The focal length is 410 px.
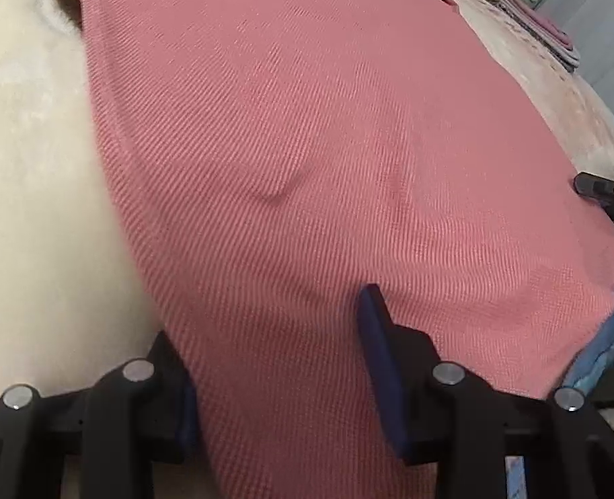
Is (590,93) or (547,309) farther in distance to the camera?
(590,93)

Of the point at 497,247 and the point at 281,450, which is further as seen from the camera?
the point at 497,247

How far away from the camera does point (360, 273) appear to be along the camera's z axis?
0.426ft

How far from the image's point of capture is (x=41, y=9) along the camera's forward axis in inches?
5.02

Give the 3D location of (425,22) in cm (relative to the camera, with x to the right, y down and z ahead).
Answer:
(9.9, -18.1, 29.0)

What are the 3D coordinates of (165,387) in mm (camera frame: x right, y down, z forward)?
(-28, 29, 78)

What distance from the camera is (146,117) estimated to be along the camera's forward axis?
4.75 inches

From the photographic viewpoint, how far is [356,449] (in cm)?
10.2

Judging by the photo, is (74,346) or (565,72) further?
(565,72)

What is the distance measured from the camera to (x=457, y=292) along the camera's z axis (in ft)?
0.478

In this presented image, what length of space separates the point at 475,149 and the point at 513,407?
16.7 centimetres

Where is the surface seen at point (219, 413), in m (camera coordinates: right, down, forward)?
(-0.020, 0.039, 0.091)

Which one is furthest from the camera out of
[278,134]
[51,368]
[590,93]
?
[590,93]

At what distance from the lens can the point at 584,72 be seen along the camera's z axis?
98.7 cm

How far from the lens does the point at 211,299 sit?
0.341ft

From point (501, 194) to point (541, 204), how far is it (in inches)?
1.84

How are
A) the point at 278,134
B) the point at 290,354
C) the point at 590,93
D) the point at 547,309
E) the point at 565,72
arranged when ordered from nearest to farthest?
the point at 290,354 → the point at 278,134 → the point at 547,309 → the point at 565,72 → the point at 590,93

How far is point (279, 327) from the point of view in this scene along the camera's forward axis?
0.110 m

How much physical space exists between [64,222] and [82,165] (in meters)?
0.021

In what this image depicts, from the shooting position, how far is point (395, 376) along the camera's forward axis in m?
0.084

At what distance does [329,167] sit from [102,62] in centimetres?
9.2

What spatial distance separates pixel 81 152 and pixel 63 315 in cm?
5.1

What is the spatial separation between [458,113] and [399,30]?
0.081m
